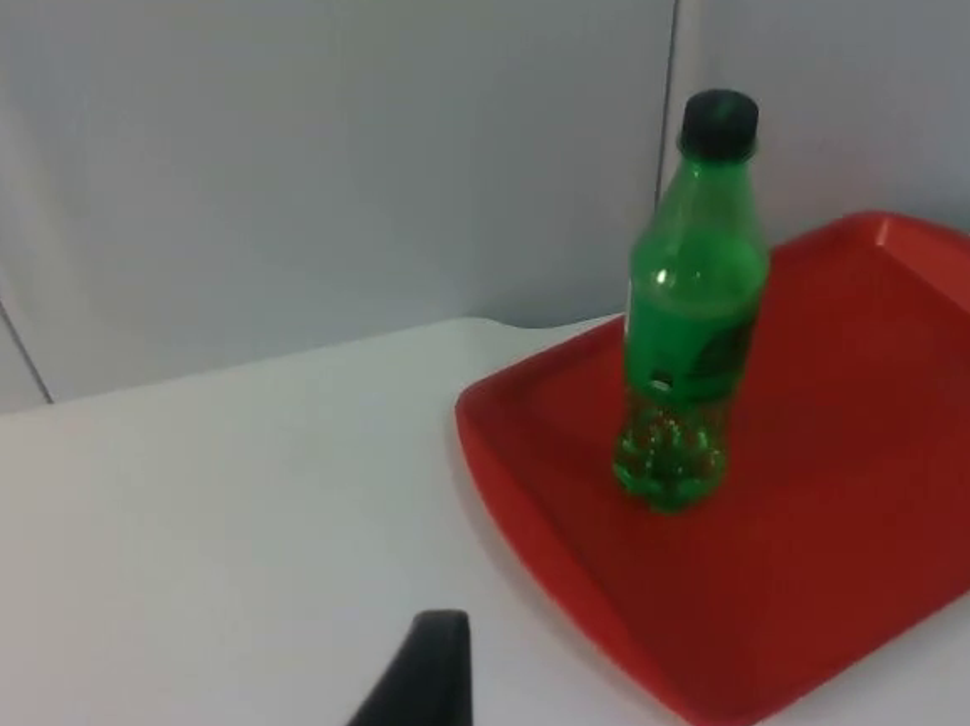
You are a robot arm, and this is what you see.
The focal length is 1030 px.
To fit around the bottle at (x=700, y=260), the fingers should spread 5.7 cm.
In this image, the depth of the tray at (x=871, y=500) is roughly 57.1 cm.
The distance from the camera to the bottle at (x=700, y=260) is 44.1 cm.
